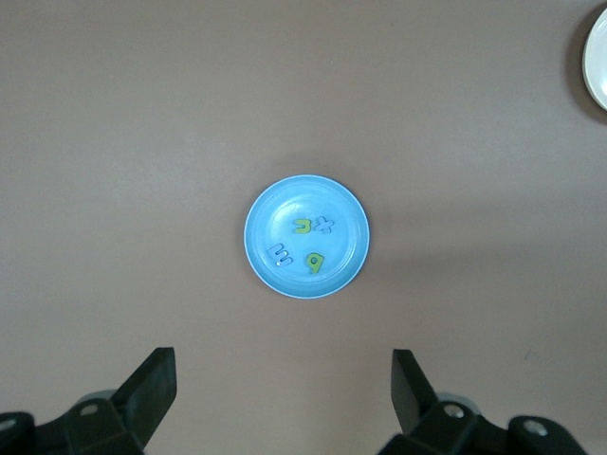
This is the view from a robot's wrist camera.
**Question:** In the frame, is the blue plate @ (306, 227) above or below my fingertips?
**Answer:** above

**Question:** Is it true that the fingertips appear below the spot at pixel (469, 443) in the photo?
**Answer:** no

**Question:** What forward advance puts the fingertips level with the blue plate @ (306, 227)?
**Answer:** around 44.5 cm

